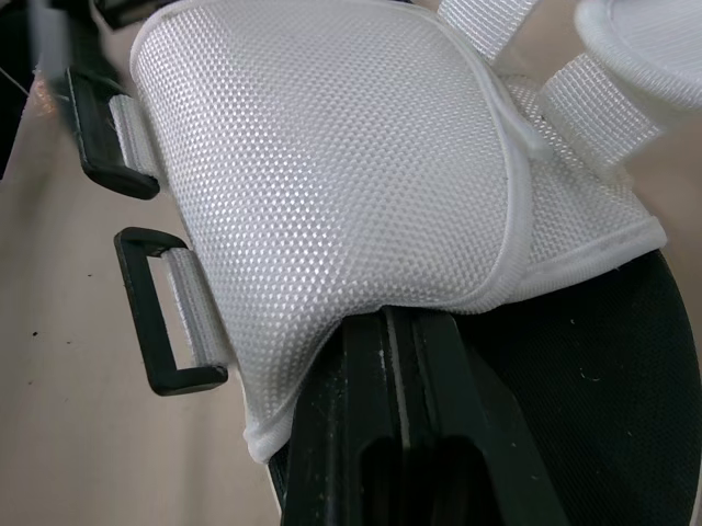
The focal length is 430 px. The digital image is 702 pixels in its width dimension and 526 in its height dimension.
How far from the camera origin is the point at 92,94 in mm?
102

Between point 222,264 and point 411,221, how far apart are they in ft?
0.12

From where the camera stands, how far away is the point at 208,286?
9.0 cm

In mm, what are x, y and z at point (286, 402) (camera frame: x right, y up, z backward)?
(-11, -25, -77)

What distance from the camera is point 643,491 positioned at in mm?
86

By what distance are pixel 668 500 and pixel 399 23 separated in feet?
0.39

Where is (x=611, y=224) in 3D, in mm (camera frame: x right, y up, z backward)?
(62, 9, -101)

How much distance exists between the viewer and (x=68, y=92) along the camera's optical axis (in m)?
0.10

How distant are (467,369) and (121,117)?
0.10 m

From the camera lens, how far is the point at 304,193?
78 mm

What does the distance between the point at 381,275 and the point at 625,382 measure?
6.7 cm

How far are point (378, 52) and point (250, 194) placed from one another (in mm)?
48

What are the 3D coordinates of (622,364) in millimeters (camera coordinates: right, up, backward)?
(62, -24, -98)

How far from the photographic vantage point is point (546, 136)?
0.11 metres

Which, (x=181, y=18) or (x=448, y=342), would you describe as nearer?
(x=448, y=342)

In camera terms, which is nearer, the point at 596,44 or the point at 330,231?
the point at 330,231

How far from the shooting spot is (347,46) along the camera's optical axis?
99mm

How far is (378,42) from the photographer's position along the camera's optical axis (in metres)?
0.10

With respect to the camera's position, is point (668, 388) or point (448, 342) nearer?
point (448, 342)

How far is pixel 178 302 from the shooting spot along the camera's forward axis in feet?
0.28

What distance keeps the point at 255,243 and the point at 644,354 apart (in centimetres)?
9.1
